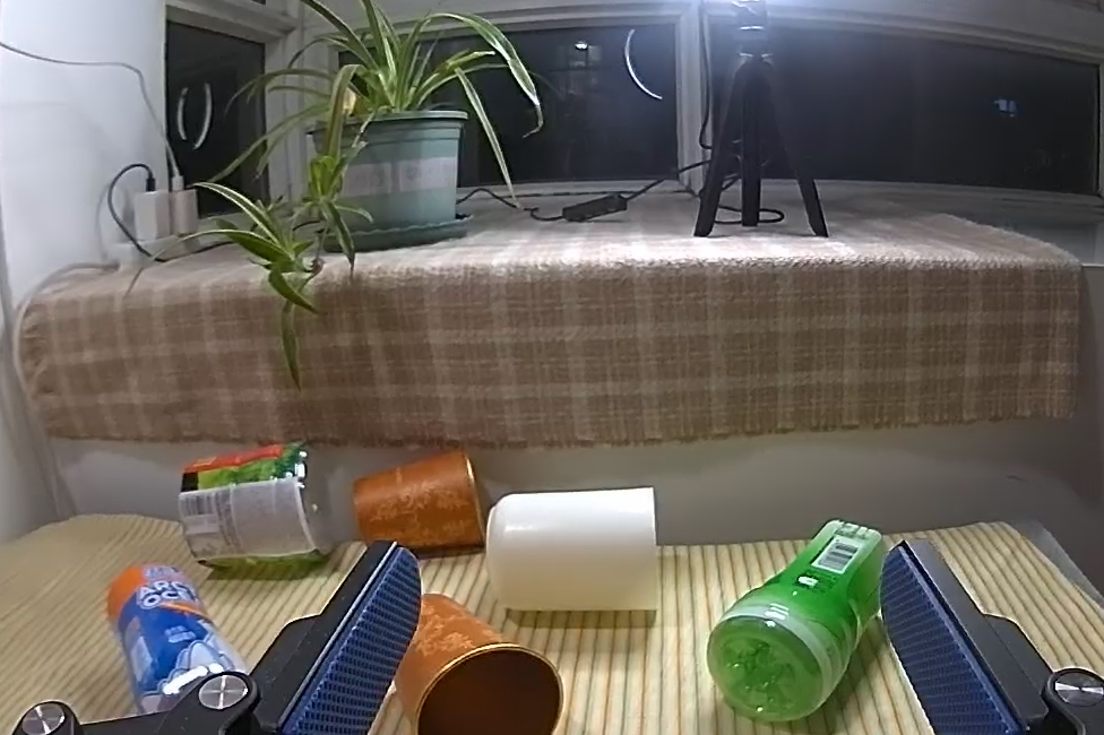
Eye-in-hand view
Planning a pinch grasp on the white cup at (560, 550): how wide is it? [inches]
3.7 in
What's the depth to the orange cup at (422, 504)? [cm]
43.2 cm
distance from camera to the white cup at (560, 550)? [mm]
368 mm
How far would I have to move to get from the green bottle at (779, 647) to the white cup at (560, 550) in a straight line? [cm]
13.5 cm
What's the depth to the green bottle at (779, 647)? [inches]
11.4 in
